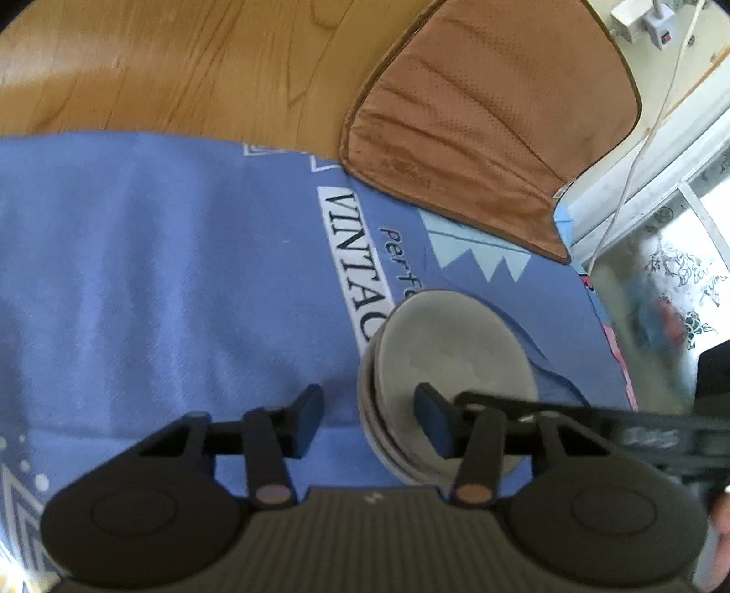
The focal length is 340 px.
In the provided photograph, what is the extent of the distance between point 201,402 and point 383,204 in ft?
0.697

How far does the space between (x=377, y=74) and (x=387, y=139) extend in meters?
0.071

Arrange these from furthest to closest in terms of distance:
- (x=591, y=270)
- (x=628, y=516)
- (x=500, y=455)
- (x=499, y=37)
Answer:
(x=591, y=270) → (x=499, y=37) → (x=500, y=455) → (x=628, y=516)

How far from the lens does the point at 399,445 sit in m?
0.119

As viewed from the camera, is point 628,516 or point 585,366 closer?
point 628,516

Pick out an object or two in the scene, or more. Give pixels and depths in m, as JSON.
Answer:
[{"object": "brown perforated-fabric cushion", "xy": [493, 119], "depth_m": 0.325}, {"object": "matt blue cloth", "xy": [160, 283], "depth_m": 0.150}]

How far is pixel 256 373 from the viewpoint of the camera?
155 mm

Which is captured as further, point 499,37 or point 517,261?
point 517,261

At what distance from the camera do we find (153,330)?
13.8 cm

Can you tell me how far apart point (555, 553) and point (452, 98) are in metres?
0.368

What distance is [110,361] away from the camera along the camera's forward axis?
0.120m

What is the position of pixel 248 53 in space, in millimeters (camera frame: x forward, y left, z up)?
(219, 107, 226)

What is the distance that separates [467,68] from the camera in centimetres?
26.1

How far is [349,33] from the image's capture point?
0.227 m

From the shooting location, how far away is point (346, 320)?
0.644ft

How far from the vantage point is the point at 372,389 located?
0.131 m

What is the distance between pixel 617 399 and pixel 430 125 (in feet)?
1.252

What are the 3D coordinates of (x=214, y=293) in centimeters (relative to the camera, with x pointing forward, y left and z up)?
(16.4, 8.2, 0.9)
